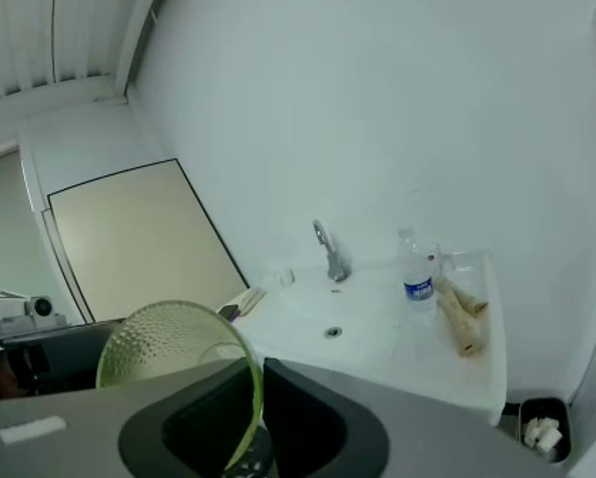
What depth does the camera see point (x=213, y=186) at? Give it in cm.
124.9
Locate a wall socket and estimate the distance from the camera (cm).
not found
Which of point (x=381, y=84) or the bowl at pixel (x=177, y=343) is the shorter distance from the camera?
bowl at pixel (x=177, y=343)
